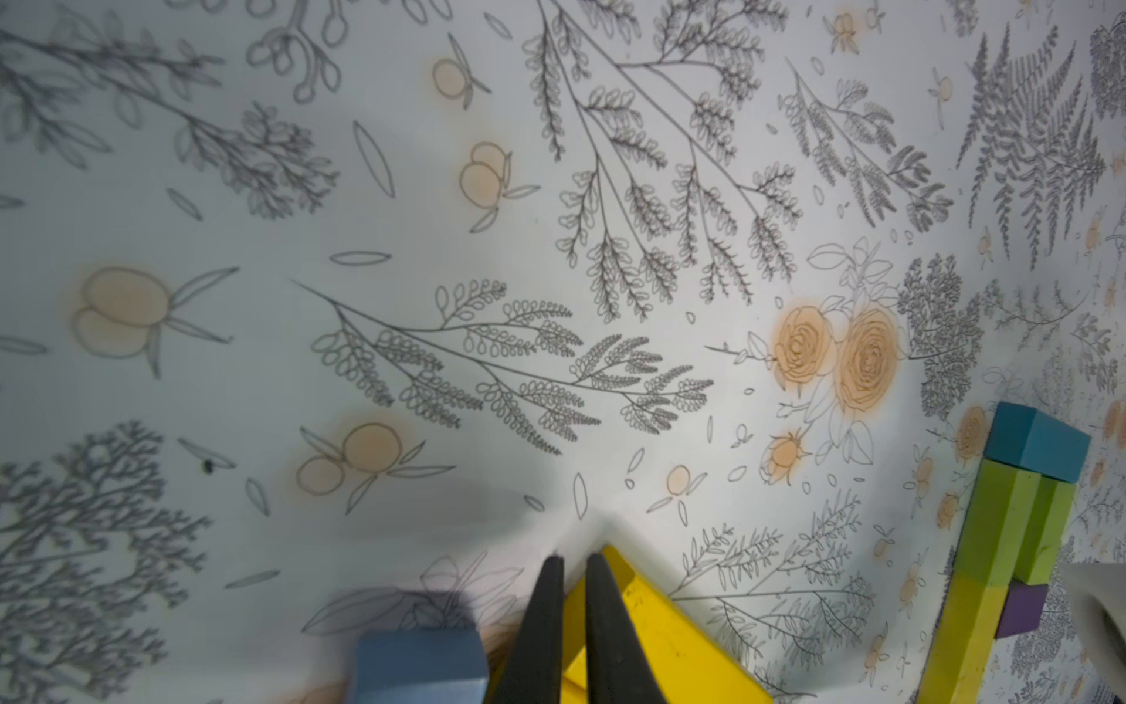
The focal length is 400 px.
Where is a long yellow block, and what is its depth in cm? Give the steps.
Position in the image: (975, 602)
Edge pixels: (935, 635), (989, 652)
Size in the image = √((989 − 935)² + (652 − 635)²) = 57 px
Actual size ≈ 2.9 cm
Distance from the camera = focal length × actual size / size in the image = 400 × 2.9 / 57 = 20.4 cm
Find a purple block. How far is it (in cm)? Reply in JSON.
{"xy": [1026, 597], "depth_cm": 23.1}
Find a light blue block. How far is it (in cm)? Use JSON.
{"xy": [1034, 441], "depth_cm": 20.4}
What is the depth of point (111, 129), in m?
0.065
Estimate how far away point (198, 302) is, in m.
0.072
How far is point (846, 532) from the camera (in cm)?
17.0
